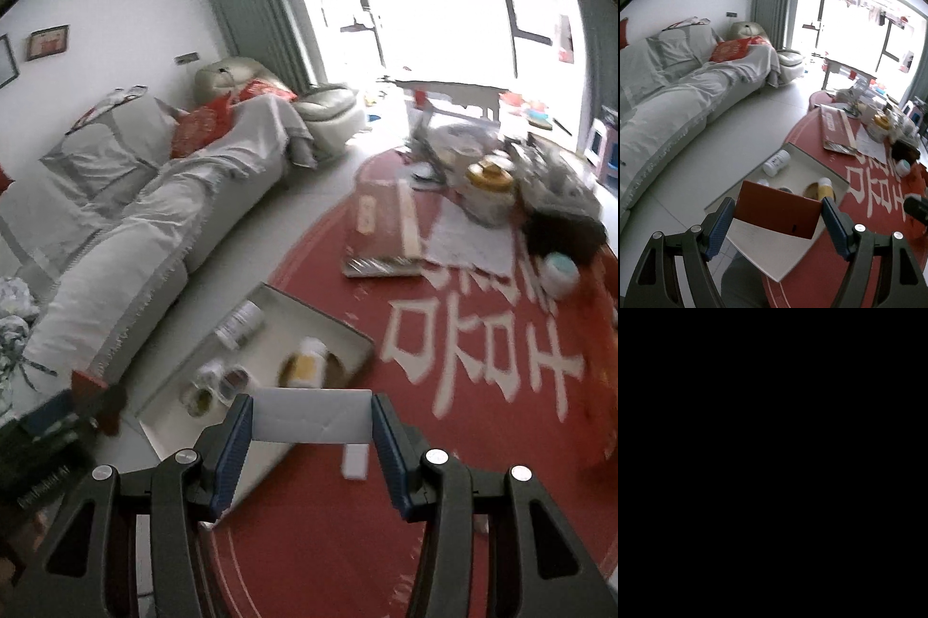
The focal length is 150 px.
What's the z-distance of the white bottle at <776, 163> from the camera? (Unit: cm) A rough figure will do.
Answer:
35
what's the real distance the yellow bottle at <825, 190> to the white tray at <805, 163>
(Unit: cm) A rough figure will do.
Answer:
12
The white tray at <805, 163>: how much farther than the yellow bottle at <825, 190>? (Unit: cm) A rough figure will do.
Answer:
11
